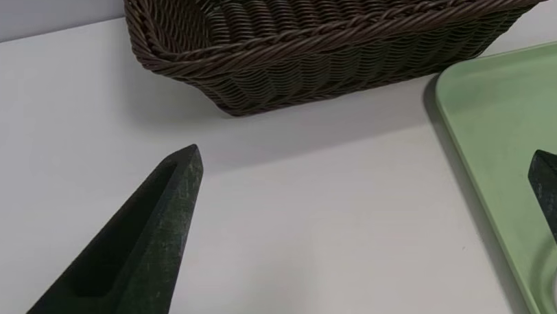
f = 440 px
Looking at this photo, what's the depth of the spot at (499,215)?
28.8 centimeters
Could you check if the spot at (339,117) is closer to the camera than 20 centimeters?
no
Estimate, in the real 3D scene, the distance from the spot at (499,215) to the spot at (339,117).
14.5 centimeters
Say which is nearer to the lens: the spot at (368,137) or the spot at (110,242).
the spot at (110,242)
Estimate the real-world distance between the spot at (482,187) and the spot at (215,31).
27.4 centimeters
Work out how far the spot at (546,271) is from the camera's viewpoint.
26.2 centimeters
